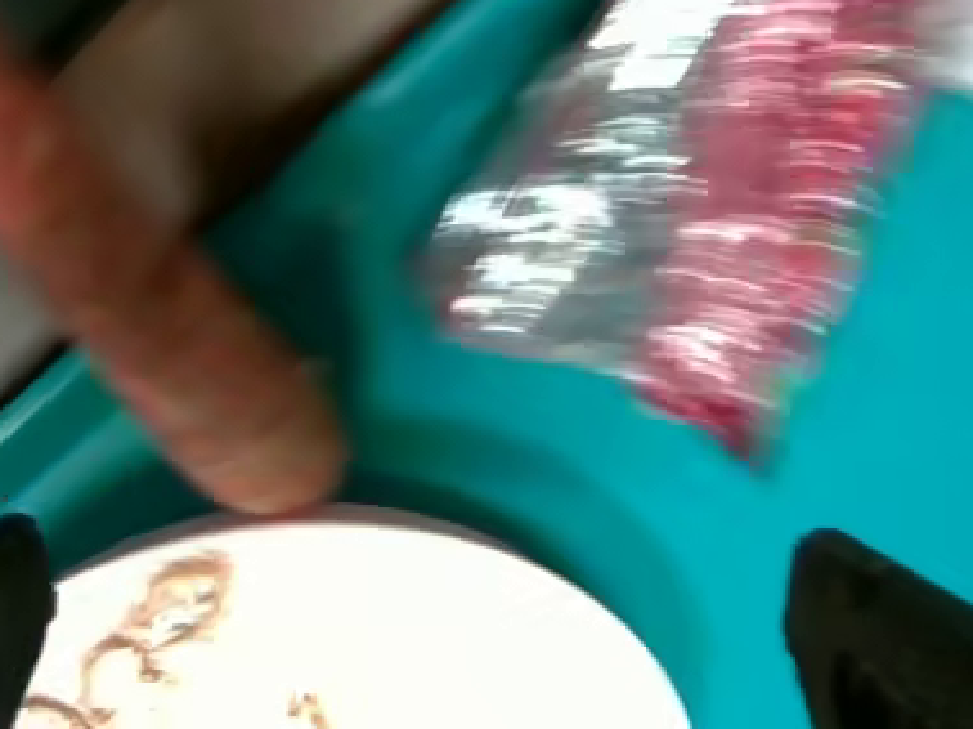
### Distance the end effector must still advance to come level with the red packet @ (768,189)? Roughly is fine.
6 cm

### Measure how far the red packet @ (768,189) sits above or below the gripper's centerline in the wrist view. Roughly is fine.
2 cm up

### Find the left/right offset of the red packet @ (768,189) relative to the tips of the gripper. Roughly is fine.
6 cm right

